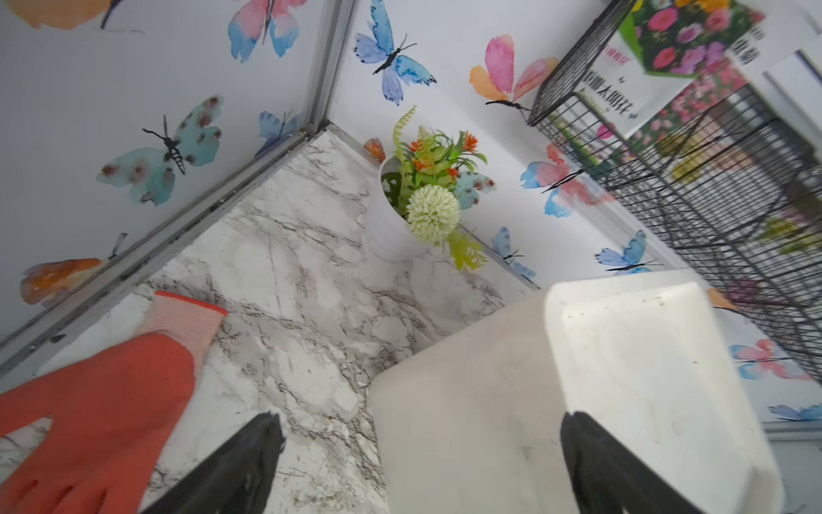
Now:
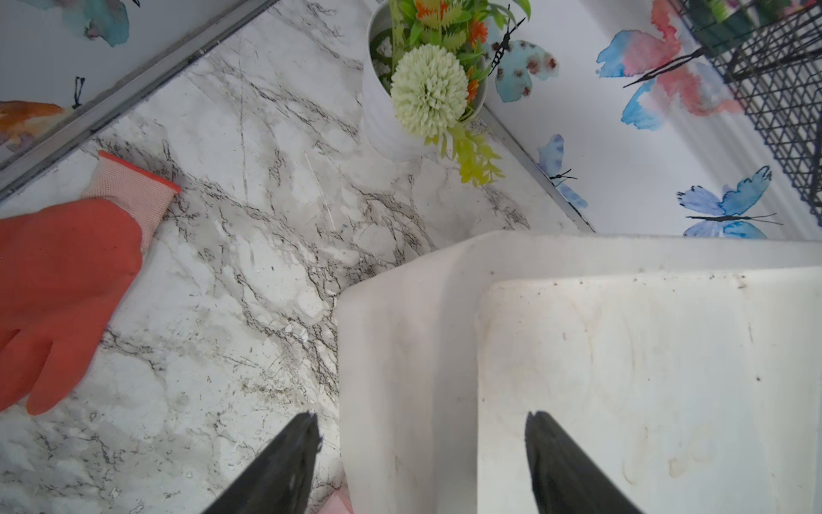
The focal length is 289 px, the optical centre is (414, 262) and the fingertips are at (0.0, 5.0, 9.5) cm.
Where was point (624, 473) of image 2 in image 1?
[651, 437]
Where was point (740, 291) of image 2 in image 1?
[661, 307]
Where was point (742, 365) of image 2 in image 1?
[682, 354]
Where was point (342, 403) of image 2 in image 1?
[389, 495]
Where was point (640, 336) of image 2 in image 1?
[623, 343]
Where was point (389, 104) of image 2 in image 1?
[402, 223]
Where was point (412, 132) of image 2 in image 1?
[426, 240]
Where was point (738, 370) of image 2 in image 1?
[682, 358]
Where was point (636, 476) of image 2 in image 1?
[659, 438]
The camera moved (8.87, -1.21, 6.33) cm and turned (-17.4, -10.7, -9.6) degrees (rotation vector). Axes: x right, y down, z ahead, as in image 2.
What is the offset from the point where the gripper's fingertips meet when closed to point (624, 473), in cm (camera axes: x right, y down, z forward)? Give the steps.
Match in image 1: (651, 437)
Lens distortion: small
With the camera's turn undone = (651, 437) rotated by (17.4, 10.7, 9.6) degrees = (681, 391)
Disparity in y = 391 − 473 = -82 px
Pixels from centre = 391 − 262 = 129 px
Depth = (focal length × move down − pixels from centre × move ahead) / disparity = (289 × (-1.21) − 129 × 6.33) / (-82) = (-349.69 − 816.57) / (-82) = -1166.26 / (-82) = 14.2 cm
Right of the camera ≈ 10.3 cm
Down from the camera ≈ 9.7 cm
Offset = (right, down, depth) − fingertips = (10.3, 9.7, 14.2) − (0.0, 5.0, 9.5) = (10.3, 4.7, 4.7) cm
Is that point where the fingertips would close? no
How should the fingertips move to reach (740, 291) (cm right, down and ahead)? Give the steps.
Match in image 1: (661, 307)
Lens distortion: small, but non-square pixels can throw off triangulation
Depth ≈ 19.6 cm
Right of the camera ≈ 22.2 cm
Down from the camera ≈ 1.8 cm
Offset = (right, down, depth) − fingertips = (22.2, 1.8, 19.6) − (0.0, 5.0, 9.5) = (22.2, -3.2, 10.1) cm
Is that point where the fingertips would close? no
